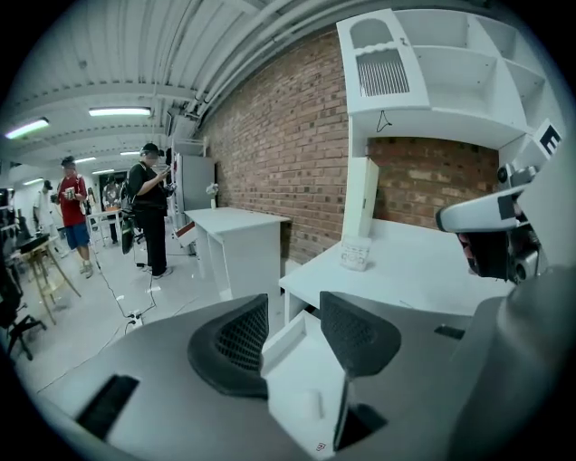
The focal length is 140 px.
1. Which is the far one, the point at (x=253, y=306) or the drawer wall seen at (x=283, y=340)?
drawer wall seen at (x=283, y=340)
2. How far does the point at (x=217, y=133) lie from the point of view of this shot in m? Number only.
1.79
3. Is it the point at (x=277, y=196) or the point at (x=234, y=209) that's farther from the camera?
point at (x=234, y=209)
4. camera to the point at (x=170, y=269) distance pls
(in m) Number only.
1.43
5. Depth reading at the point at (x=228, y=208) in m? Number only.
1.62
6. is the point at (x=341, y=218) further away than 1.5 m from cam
No.
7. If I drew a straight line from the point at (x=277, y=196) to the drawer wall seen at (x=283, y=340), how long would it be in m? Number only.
1.06
